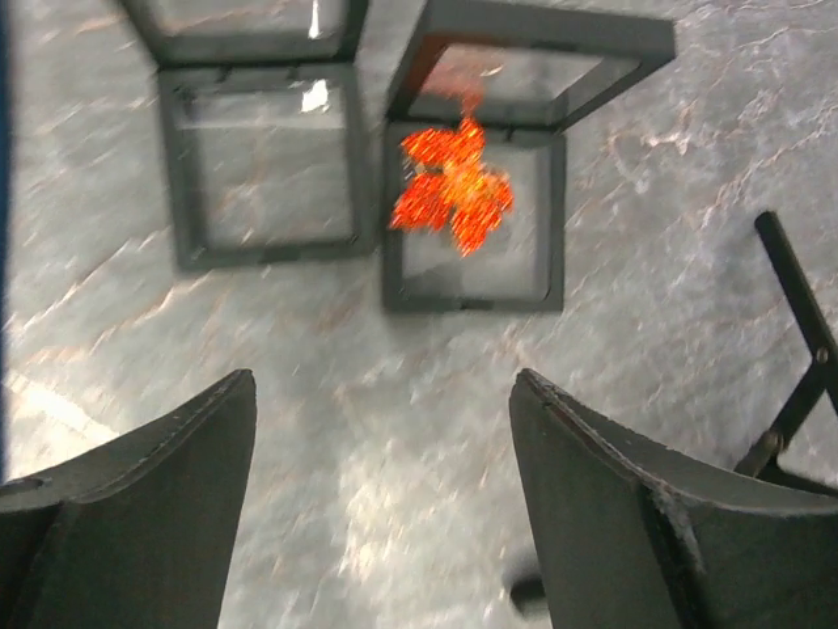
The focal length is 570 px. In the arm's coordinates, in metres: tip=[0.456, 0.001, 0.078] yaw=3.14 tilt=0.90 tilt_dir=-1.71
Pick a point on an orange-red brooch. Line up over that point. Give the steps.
Orange-red brooch: pixel (458, 186)
Where the gripper would land: (354, 361)
Error right in the picture ≈ 0.036 m
Error up in the picture ≈ 0.063 m
Picture right, in the arm's axes = (cos(yaw), sin(yaw)) = (cos(3.14), sin(3.14)) = (-1.000, 0.002)
Picture up, in the arm's axes = (-sin(yaw), cos(yaw)) = (-0.002, -1.000)
Move = error right × picture right + error up × picture up = 0.036 × (-1.000, 0.002) + 0.063 × (-0.002, -1.000) = (-0.036, -0.063) m
New position = tip + move = (0.456, 0.001) + (-0.036, -0.063) = (0.420, -0.062) m
Length of the move = √((-0.036)² + (-0.063)²) = 0.073 m
Lined up to begin with (within 0.02 m)? 0.073 ≥ 0.02, so no
